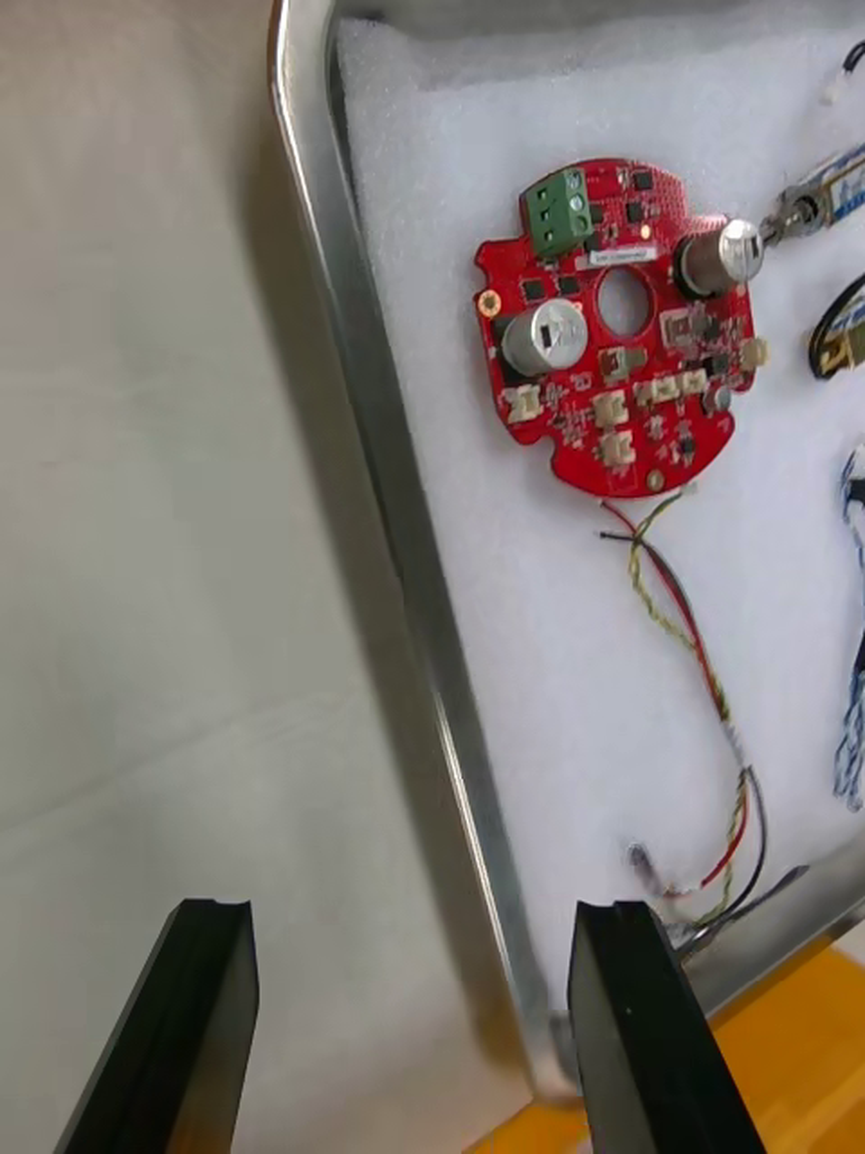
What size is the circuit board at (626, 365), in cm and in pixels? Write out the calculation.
Physical span: about 8.7 cm
Edge pixels: (568, 168), (664, 491)
Apparent span = sqrt((664 - 568)^2 + (491 - 168)^2) = 337 px
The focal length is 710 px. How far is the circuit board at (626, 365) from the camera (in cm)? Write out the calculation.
Distance = focal length * physical span / apparent span = 710 * 8.7 / 337 = 18.3 cm
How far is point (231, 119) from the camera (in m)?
0.154
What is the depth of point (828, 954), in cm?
29.0
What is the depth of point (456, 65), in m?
0.172
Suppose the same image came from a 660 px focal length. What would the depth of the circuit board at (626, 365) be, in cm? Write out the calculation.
Distance = focal length * physical span / apparent span = 660 * 8.7 / 337 = 17.0 cm
